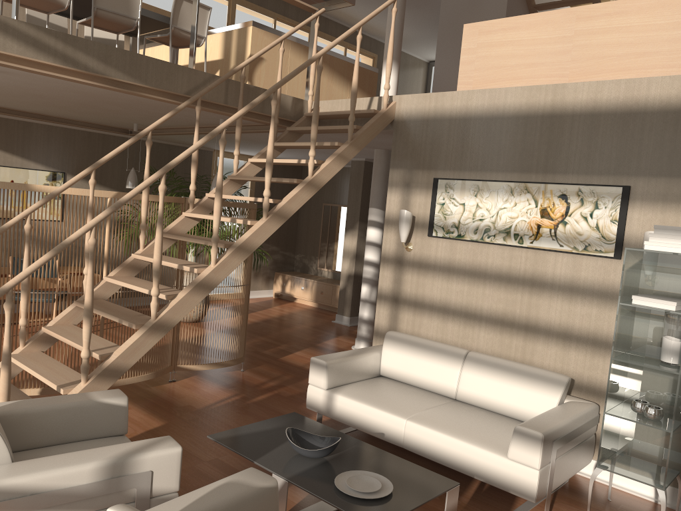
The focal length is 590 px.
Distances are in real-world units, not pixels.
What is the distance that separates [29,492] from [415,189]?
365cm

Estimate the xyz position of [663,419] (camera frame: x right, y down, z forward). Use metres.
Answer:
(1.84, 0.94, 3.37)

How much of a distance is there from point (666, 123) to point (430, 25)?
303 inches

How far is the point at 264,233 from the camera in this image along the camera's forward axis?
4232mm

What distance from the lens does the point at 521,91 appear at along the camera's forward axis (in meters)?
4.40

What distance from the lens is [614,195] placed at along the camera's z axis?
3952 millimetres

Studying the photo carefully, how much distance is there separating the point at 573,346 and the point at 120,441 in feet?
9.85

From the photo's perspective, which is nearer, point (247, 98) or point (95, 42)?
point (95, 42)

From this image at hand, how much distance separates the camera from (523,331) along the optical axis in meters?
4.39

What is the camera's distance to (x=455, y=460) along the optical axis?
11.5ft

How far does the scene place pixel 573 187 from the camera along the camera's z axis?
4.13 metres

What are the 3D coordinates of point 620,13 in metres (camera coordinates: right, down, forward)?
(1.96, -1.69, 4.12)

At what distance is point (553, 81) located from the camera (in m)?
4.44

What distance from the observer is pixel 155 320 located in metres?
3.67

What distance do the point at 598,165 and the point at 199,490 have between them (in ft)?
10.8

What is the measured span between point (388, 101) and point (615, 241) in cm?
229

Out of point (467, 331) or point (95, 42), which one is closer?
point (95, 42)

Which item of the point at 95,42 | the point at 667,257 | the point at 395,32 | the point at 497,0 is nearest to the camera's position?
the point at 667,257

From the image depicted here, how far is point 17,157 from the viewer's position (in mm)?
7147

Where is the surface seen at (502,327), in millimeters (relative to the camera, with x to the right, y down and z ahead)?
(1236, 551, 4500)

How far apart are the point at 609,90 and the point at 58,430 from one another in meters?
3.92

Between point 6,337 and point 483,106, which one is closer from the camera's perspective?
point 6,337

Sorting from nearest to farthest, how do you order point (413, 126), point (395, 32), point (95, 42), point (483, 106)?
1. point (95, 42)
2. point (483, 106)
3. point (413, 126)
4. point (395, 32)
